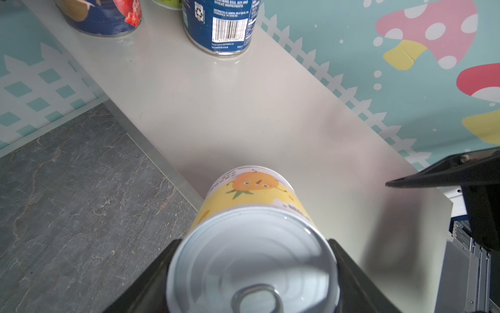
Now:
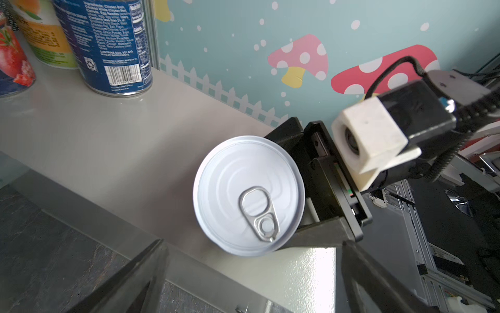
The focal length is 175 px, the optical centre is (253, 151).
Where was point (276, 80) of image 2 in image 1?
[376, 54]
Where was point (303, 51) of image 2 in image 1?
[438, 21]
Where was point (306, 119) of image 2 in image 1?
[395, 112]
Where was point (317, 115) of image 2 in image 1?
[412, 112]
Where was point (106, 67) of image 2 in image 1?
[214, 19]
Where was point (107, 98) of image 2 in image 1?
[204, 54]
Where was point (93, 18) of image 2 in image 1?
out of view
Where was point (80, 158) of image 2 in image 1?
[179, 129]
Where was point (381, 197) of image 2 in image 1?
[451, 229]
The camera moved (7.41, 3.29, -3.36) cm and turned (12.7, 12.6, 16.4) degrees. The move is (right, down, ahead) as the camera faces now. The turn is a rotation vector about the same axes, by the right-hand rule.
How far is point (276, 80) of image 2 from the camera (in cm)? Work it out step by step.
Match in image 1: (376, 54)
Lens distortion: small, but non-square pixels can throw off triangulation
Estimated depth ≈ 63.3 cm
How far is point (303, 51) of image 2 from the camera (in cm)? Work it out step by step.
Match in image 1: (438, 21)
Lens distortion: small, but non-square pixels can throw off triangulation
Estimated depth ≈ 54.8 cm
